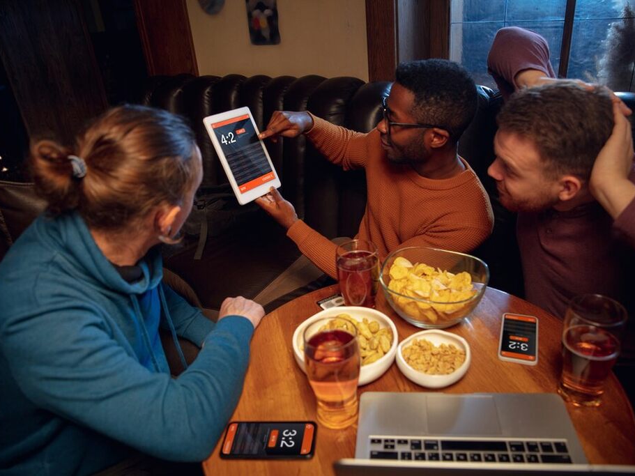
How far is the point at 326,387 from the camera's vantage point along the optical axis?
792 mm

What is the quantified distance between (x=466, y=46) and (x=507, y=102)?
4.53 feet

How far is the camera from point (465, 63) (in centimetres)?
237

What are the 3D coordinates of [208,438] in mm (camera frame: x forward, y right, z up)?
(788, -192, -354)

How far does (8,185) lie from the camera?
60.3 inches

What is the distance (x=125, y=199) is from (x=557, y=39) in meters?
2.20

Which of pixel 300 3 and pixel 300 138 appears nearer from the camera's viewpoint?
pixel 300 138

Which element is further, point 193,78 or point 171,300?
point 193,78

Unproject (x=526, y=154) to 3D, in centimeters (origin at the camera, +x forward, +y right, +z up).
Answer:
(106, 51, 20)

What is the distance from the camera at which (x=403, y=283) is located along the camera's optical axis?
3.46ft

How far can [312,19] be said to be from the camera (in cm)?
248

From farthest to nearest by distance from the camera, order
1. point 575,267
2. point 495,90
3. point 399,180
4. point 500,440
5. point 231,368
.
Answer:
point 495,90
point 399,180
point 575,267
point 231,368
point 500,440

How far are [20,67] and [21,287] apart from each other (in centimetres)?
278

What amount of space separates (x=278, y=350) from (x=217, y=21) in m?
2.56

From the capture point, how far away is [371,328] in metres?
0.98

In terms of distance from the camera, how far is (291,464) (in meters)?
0.76

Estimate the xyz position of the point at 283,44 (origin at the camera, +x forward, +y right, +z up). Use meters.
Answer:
(2.66, -0.20, 1.16)

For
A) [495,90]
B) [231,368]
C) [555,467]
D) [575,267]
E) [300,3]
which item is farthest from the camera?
[300,3]

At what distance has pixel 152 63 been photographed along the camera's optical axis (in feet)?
11.0

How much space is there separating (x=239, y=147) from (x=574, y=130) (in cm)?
98

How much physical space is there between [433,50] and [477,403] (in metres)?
2.10

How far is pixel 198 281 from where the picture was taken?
186 centimetres
